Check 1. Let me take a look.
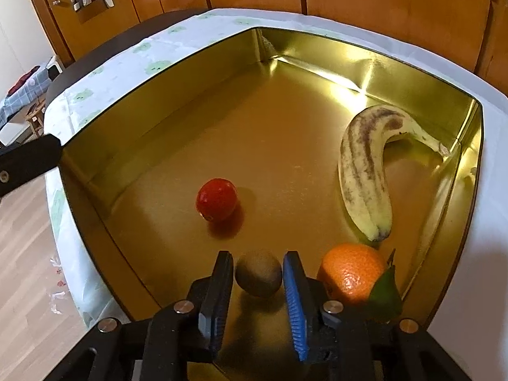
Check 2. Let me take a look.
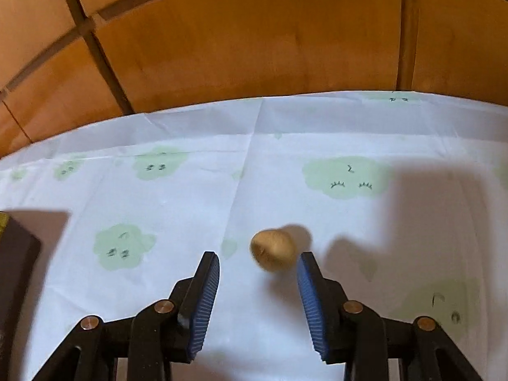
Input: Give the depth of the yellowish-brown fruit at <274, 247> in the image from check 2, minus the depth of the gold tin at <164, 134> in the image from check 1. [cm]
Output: -10.0
